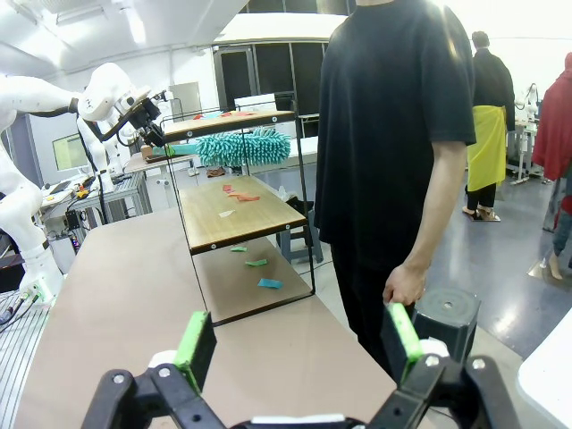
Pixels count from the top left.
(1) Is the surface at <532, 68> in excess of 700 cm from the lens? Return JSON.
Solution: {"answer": false}
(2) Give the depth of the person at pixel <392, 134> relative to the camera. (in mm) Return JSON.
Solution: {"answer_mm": 586}
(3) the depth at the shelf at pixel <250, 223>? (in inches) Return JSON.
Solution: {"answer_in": 21.9}
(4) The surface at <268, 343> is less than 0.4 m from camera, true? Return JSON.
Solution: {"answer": false}
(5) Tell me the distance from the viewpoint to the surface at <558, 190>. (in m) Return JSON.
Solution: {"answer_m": 1.890}
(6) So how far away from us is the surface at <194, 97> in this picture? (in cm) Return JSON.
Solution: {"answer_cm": 595.0}
